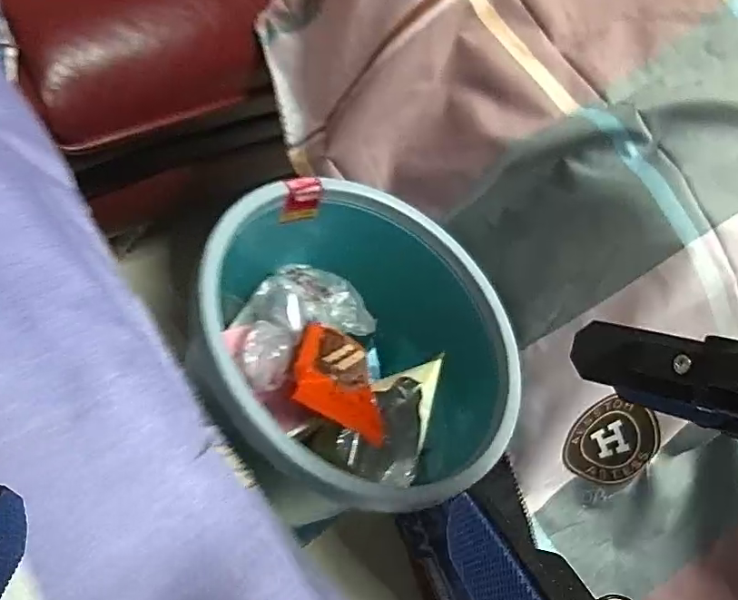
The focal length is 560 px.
Q: What distance separates the spot at pixel (407,596) from the camera? No need to be exact.
A: It's 72 cm away.
Q: What's the depth to the spot at pixel (14,536)? No need to be exact.
A: 9 cm from the camera.
Q: distance camera the spot at pixel (262,172)
No need to be exact.
A: That's 74 cm.
Q: Determine the additional camera distance of the spot at pixel (564,161) over the spot at pixel (211,333). No need to be exact.
A: Roughly 11 cm farther from the camera.
Q: Please tell me the depth of the spot at pixel (457,486) as seen from the camera. No need to be exact.
A: Approximately 31 cm.
Q: How long would a straight line from the spot at pixel (407,596) to the spot at pixel (14,536) be? No need to be exact.
A: I'd say 74 cm.
